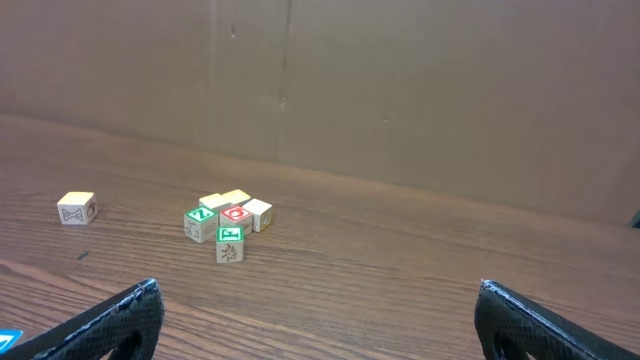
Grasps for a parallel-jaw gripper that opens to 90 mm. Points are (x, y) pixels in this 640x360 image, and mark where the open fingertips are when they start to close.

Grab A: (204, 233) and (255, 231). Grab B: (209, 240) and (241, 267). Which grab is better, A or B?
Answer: B

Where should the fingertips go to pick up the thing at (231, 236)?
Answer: [[207, 251], [251, 249]]

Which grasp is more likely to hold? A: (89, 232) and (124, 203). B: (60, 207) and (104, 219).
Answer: B

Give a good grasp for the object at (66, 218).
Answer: [[57, 214], [103, 214]]

